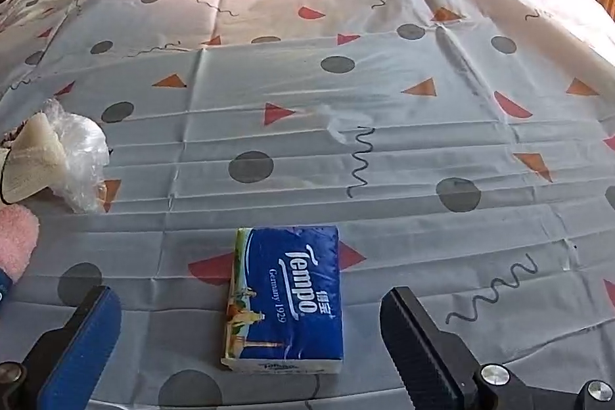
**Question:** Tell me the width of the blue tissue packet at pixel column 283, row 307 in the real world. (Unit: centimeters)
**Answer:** 5.2 cm

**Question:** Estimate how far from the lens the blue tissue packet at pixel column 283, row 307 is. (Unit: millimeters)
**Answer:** 178 mm

